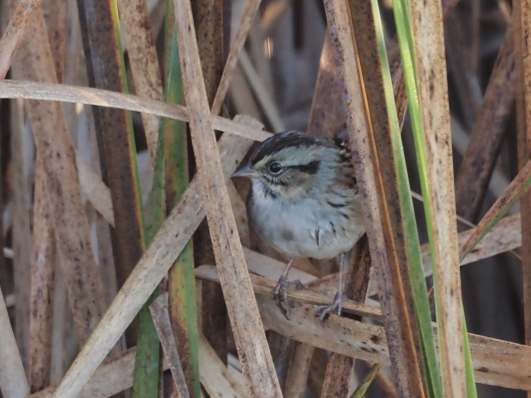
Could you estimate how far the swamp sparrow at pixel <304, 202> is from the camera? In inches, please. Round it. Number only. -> 14
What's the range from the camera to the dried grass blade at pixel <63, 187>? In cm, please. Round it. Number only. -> 31
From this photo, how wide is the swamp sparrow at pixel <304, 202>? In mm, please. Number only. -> 41
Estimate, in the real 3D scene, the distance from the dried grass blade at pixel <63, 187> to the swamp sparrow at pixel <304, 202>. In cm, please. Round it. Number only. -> 9
